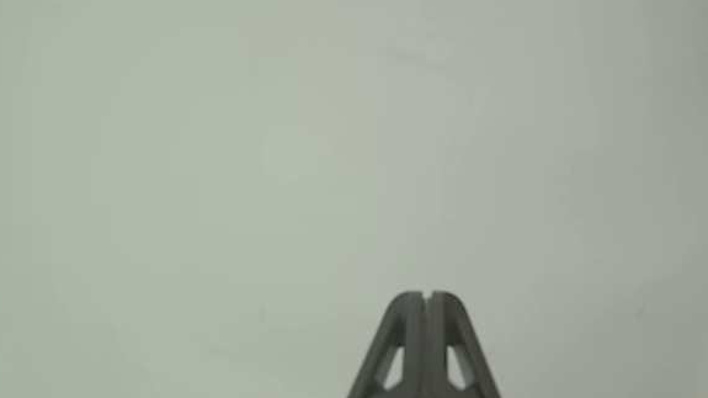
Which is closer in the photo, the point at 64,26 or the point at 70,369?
the point at 64,26

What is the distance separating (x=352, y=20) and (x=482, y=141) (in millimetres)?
155

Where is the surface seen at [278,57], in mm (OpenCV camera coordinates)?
(-65, -121, 545)

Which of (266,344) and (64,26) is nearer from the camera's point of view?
(64,26)

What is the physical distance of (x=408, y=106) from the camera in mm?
552

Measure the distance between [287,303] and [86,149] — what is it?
0.776 feet

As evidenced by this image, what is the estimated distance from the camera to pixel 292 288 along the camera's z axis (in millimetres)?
630

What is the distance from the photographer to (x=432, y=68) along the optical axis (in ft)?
1.76

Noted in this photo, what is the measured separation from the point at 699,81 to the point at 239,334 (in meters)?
0.53

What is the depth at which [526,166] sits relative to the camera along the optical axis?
1.853 ft

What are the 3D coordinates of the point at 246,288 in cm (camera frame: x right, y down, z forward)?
(-11.3, 9.4, 63.3)

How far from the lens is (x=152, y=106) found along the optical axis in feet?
1.87

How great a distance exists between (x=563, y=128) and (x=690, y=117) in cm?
12.2

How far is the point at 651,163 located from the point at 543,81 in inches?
5.44

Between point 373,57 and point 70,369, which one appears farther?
point 70,369

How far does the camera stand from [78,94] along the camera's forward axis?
22.42 inches

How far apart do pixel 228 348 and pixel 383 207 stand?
0.785 ft

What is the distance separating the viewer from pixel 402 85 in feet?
1.79

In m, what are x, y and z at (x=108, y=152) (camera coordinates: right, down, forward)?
(-0.225, -0.041, 0.588)

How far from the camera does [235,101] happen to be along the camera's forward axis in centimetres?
56.1

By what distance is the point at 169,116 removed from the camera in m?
0.57
